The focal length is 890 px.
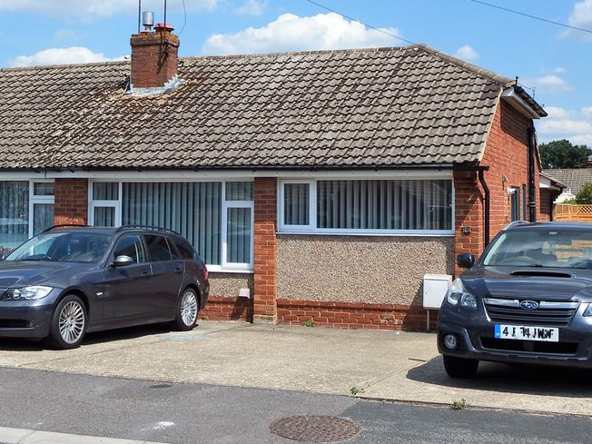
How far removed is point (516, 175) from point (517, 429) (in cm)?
1131

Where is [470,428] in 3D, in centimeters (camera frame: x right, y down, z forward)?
(135, 159, 697)

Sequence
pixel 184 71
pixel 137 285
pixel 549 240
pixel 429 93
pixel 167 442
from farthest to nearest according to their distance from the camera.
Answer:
pixel 184 71, pixel 429 93, pixel 137 285, pixel 549 240, pixel 167 442

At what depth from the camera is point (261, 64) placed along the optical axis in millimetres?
18135

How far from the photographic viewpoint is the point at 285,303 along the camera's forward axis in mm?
14138

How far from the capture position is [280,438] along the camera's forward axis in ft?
21.7

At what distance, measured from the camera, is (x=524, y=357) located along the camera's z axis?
8.10m

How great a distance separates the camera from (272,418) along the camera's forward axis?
7256 mm

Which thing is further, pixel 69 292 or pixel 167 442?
pixel 69 292

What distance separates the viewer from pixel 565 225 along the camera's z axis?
9.83 metres

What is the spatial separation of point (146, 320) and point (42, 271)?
182cm

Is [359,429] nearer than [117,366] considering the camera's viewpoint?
Yes

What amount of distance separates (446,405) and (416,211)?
20.2 ft

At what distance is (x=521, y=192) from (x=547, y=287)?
1078 centimetres

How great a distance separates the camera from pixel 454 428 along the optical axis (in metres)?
6.98

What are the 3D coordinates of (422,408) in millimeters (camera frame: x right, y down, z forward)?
(1086, 1593, 7712)

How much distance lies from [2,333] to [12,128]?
7.72 meters

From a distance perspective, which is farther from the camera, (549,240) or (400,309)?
(400,309)

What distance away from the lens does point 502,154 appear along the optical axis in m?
15.9

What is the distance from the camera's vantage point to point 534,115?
1859cm

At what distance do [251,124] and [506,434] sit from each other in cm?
936

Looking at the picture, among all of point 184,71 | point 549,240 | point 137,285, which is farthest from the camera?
point 184,71

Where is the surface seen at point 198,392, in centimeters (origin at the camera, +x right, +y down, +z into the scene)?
(-90, 157, 827)
